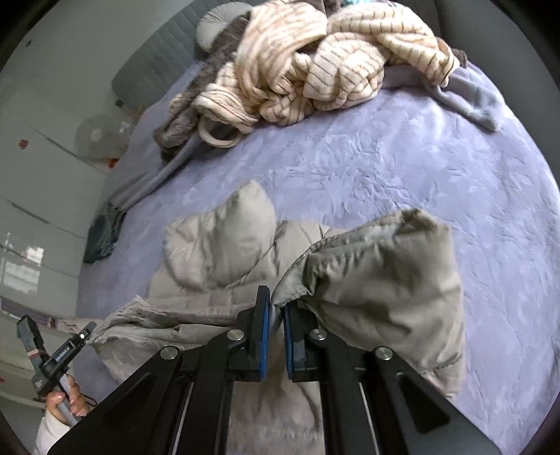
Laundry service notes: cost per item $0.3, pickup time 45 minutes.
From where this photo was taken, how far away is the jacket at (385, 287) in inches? Somewhere near 3.6 inches.
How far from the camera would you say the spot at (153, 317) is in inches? 6.4 inches, roughly.
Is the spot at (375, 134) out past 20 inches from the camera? No
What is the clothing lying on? A bed with a lavender sheet
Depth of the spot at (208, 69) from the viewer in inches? Estimated at 12.1 inches.
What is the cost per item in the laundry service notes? The cost per item is $0.3.
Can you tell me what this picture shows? A black two-fingered gripper reaches over a beige garment spread on a bed, with a pile of striped and dark fabrics behind it and a hand holding another gripper at the left.
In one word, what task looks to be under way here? Folding
